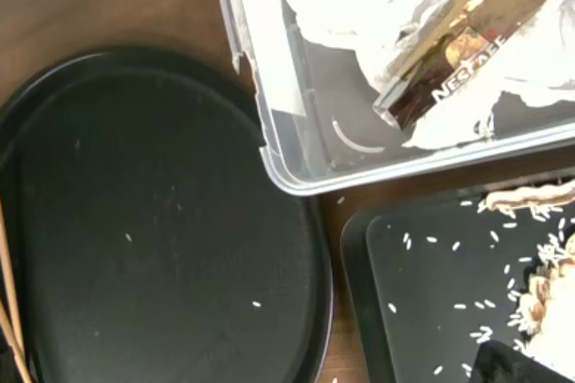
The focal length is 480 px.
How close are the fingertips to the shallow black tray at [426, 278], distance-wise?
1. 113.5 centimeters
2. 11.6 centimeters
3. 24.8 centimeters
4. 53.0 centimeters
3

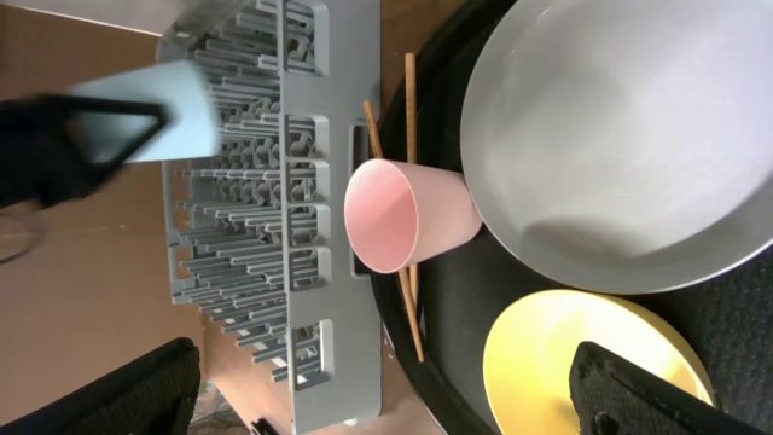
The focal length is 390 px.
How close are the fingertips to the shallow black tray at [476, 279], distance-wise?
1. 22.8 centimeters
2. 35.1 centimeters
1

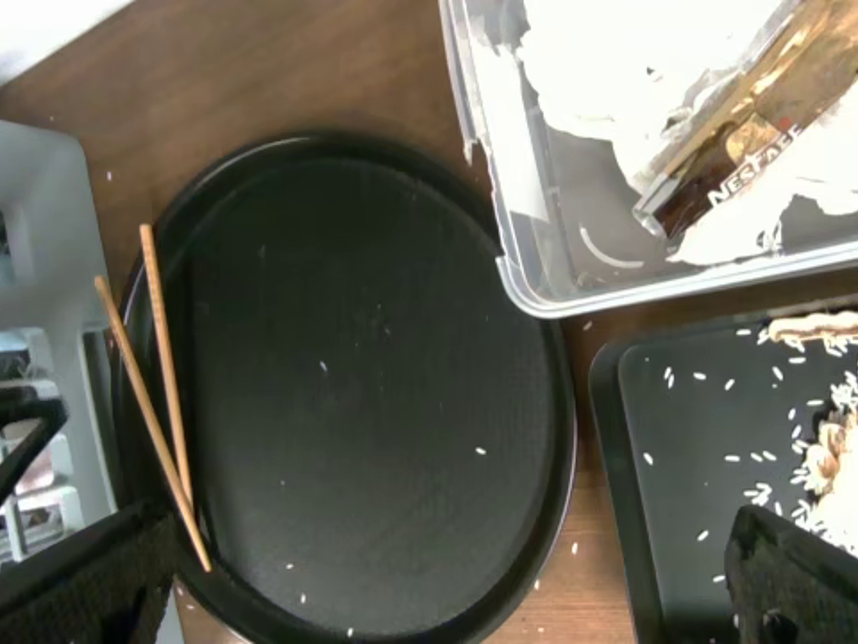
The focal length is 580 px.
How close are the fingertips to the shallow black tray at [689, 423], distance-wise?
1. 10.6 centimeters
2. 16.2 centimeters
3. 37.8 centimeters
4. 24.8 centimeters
4

